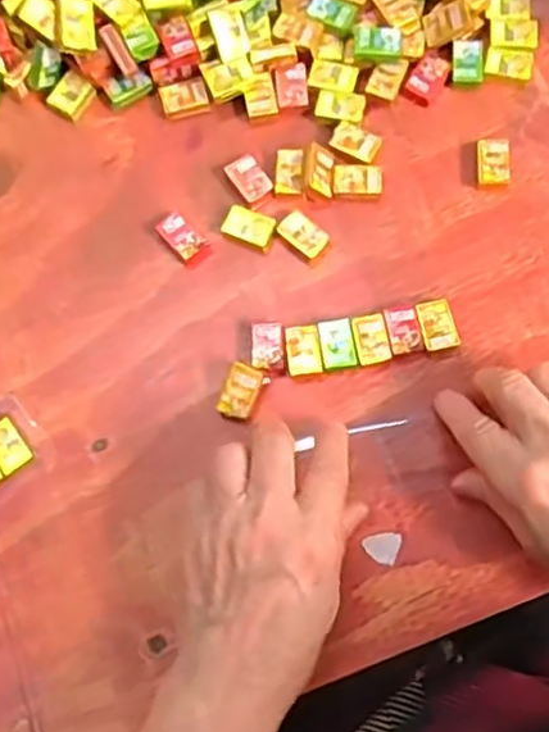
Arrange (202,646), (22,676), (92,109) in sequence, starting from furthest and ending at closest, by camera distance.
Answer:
(92,109) → (22,676) → (202,646)

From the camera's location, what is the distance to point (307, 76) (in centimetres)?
43.3

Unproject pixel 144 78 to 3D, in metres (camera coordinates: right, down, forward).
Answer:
(-0.070, -0.156, 0.437)

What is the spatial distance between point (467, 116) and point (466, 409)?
0.174 metres

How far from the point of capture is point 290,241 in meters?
0.405

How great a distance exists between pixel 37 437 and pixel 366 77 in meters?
0.261

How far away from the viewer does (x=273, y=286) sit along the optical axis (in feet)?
1.332

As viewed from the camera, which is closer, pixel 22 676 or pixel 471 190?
pixel 22 676

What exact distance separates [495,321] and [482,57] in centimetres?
15.0

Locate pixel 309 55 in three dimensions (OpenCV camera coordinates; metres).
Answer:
(0.020, -0.169, 0.433)

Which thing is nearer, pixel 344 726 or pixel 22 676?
pixel 22 676

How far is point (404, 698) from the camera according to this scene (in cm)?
41.2

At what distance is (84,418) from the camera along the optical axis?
1.289 feet

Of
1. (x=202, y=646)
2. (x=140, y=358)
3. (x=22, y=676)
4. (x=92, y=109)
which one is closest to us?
(x=202, y=646)

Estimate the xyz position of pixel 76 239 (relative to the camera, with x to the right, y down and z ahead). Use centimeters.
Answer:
(-10.5, -6.7, 42.3)

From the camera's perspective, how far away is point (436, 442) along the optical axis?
37.2cm

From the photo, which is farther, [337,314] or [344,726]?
[344,726]

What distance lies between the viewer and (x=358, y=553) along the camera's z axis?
0.363m

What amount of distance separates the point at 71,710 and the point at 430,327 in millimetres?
253

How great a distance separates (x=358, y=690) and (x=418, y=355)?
0.213 meters

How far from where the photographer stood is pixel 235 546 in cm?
31.1

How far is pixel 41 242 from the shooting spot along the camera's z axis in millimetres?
424

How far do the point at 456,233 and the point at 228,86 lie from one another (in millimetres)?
146
